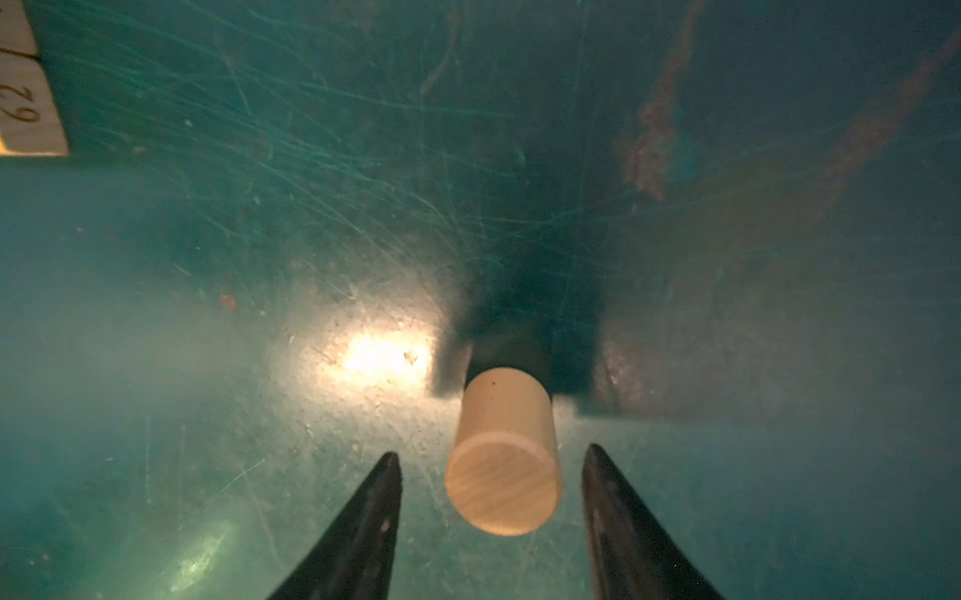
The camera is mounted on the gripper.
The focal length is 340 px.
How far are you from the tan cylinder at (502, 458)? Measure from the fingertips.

0.6 inches

